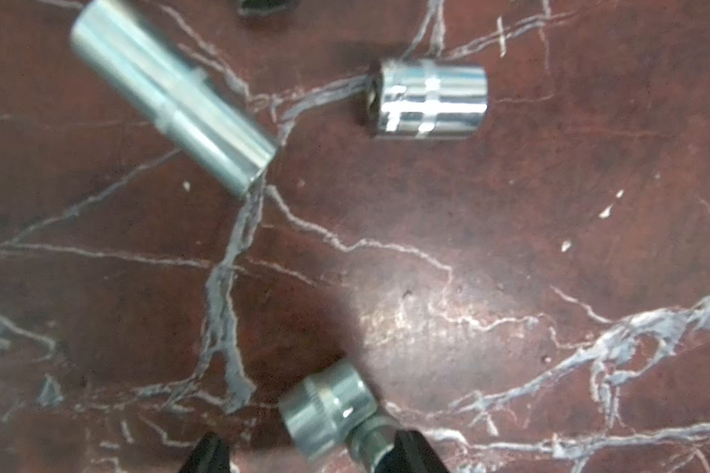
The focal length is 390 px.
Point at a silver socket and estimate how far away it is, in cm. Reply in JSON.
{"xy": [120, 44], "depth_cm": 8.2}
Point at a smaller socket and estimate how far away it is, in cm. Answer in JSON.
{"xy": [332, 401], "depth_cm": 10.3}
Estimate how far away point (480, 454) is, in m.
0.13
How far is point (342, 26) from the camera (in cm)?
10.1
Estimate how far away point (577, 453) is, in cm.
13.2
